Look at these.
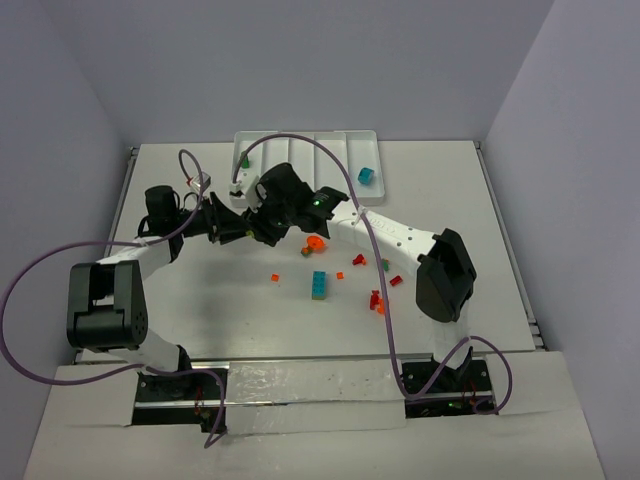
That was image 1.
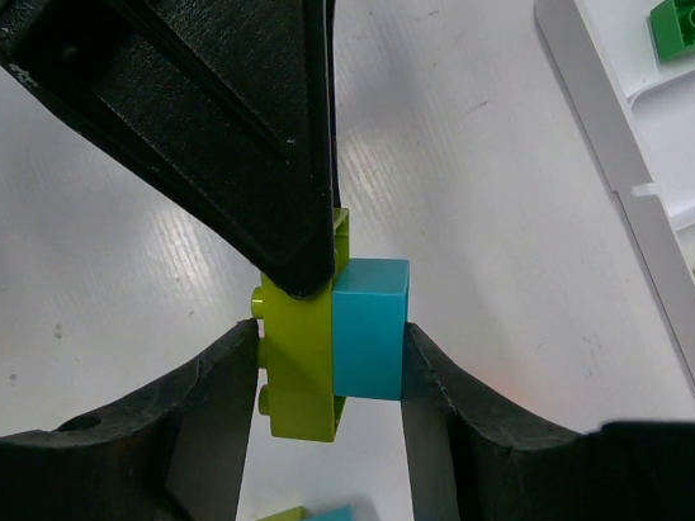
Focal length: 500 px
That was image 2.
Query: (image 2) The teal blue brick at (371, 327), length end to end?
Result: around 4.0 centimetres
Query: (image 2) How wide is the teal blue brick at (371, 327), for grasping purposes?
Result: That'd be about 1.9 centimetres.
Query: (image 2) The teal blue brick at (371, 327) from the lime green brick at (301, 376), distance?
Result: They're about 2.5 centimetres apart.
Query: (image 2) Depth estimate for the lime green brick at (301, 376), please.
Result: 13.8 centimetres.
